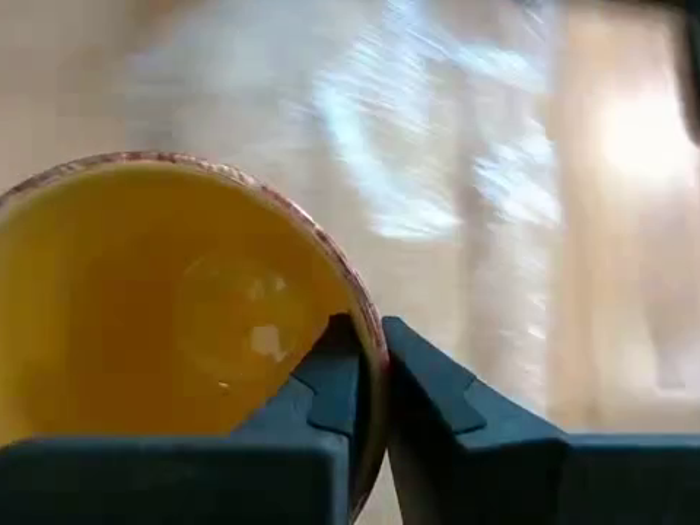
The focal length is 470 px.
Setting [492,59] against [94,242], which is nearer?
[94,242]

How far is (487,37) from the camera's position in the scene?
308 millimetres

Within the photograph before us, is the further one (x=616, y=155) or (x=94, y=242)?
(x=616, y=155)

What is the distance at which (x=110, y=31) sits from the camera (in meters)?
0.266

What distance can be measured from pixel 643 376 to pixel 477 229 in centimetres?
13.5

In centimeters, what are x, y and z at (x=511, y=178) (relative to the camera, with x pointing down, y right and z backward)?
(-5.2, 9.9, -29.4)

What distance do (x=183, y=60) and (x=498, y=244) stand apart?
0.214m

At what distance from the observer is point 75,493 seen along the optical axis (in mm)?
34

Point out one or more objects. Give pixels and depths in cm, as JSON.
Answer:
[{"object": "yellow mug", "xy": [130, 328], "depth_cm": 12.6}]

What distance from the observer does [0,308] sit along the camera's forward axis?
0.335ft

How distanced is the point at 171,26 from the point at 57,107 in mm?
79

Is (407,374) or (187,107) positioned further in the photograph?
(187,107)

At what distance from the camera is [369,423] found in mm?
83

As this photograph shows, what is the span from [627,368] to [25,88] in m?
0.383

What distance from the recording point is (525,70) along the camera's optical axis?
309 millimetres

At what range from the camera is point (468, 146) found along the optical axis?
29.2cm

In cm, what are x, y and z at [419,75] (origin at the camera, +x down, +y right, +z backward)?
(-11.6, 4.3, -29.4)

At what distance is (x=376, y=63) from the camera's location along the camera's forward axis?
0.290 m
